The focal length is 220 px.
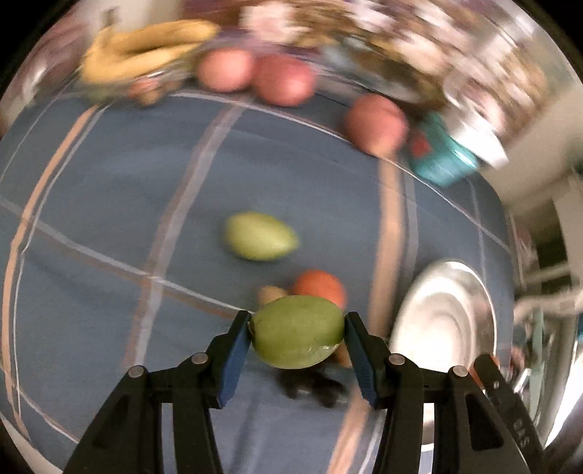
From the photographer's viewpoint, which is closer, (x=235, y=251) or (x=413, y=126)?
(x=235, y=251)

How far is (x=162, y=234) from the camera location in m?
0.168

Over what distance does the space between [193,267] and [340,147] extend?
0.210 m

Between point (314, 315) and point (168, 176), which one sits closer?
point (314, 315)

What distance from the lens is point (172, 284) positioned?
0.532 feet

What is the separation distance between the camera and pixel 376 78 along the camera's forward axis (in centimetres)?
22.9

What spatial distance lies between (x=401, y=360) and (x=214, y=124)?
0.870 feet

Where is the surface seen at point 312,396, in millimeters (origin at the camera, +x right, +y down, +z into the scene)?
(15, 124, 169)

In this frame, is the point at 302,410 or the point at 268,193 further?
the point at 268,193

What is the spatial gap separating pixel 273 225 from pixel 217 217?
0.056 meters

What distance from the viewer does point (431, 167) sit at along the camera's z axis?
25.6cm

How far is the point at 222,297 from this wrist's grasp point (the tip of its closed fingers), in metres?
0.071

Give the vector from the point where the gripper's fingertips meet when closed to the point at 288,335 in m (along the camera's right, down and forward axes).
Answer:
(-0.003, 0.002, -0.031)

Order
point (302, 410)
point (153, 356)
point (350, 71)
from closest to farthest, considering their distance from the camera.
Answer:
1. point (153, 356)
2. point (302, 410)
3. point (350, 71)

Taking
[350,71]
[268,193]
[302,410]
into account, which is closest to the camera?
[302,410]

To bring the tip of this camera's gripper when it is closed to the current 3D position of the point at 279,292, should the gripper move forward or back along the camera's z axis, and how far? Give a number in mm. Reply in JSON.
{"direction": "forward", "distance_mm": 40}

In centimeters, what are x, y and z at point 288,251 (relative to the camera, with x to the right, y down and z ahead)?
(-0.5, -0.4, 17.7)

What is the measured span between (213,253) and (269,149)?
0.406ft

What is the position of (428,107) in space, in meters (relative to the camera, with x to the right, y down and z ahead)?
(0.206, -0.229, 0.243)

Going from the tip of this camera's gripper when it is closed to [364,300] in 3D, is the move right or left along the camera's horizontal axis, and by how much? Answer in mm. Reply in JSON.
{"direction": "right", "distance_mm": 67}

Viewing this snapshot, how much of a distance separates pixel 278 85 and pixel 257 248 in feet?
0.652

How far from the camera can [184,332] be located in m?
0.156

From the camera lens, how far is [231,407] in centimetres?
14.9

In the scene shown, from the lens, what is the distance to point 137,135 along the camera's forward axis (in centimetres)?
17.9

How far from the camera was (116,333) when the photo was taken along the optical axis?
0.136 meters

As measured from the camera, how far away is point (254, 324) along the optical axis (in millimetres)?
107

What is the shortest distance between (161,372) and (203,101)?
283mm
